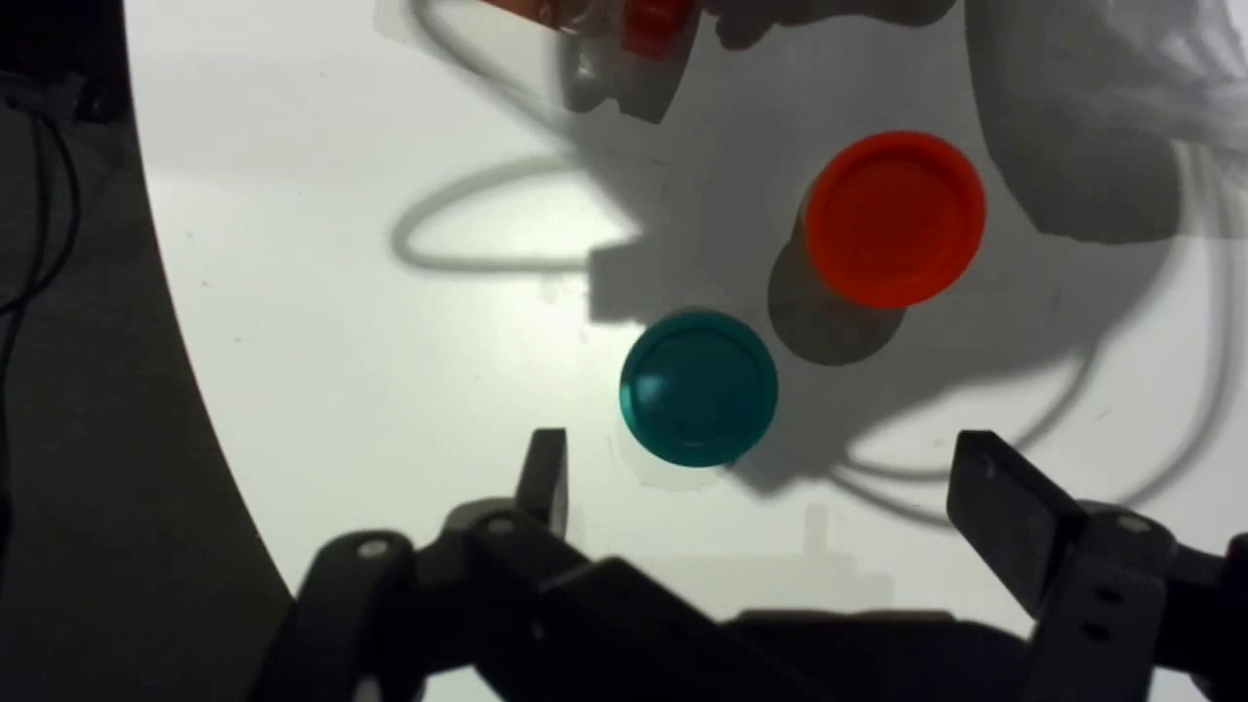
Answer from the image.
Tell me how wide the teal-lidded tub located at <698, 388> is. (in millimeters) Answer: Approximately 50 mm.
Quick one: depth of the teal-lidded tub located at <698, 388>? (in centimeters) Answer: The camera is 22.6 cm from the teal-lidded tub located at <698, 388>.
